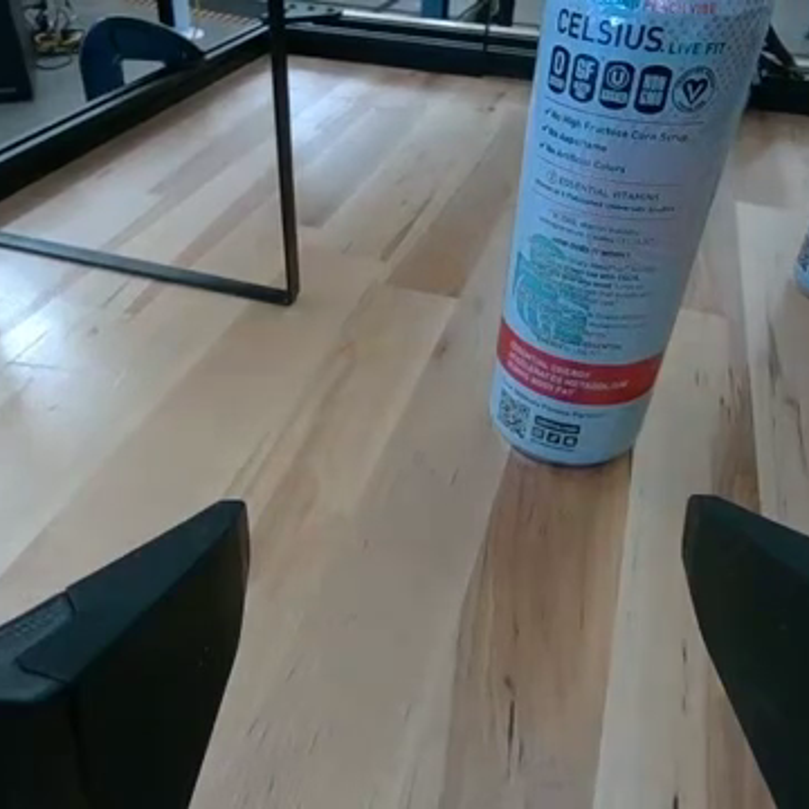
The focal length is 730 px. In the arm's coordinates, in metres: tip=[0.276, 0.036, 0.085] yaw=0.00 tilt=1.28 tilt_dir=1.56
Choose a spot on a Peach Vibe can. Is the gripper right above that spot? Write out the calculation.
Peach Vibe can: pixel (616, 225)
Where the gripper would land: below the image
Offset right in the image ≈ 0.050 m
Offset up in the image ≈ 0.115 m
Image right, in the arm's axes = (cos(yaw), sin(yaw)) = (cos(0.00), sin(0.00)) = (1.000, 0.000)
Image up, in the arm's axes = (-sin(yaw), cos(yaw)) = (0.000, 1.000)
Move = offset right × image right + offset up × image up = 0.050 × (1.000, 0.000) + 0.115 × (0.000, 1.000) = (0.050, 0.115) m
Goal = tip + move = (0.276, 0.036) + (0.050, 0.115) = (0.326, 0.151) m
Length of the move = √(0.050² + 0.115²) = 0.125 m
Lined up (within 0.02 m)? 0.125 ≥ 0.02, so no
